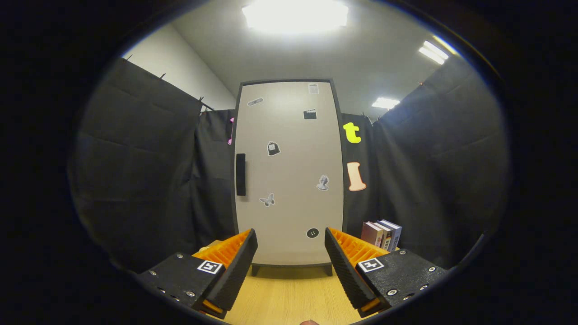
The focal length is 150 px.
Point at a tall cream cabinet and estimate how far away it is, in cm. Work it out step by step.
Position in the image: (289, 173)
Endpoints: (236, 173), (343, 172)
Apparent size = √((343 - 236)² + (173 - 172)²) = 107 px
Actual size ≈ 34.6 cm
Depth = focal length · actual size / apparent size = 150 · 34.6 / 107 = 48.5 cm
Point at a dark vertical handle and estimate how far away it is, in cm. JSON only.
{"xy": [240, 174], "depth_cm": 45.2}
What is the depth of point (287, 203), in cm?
45.2
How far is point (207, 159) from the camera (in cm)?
103.1
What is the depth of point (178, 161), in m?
0.873
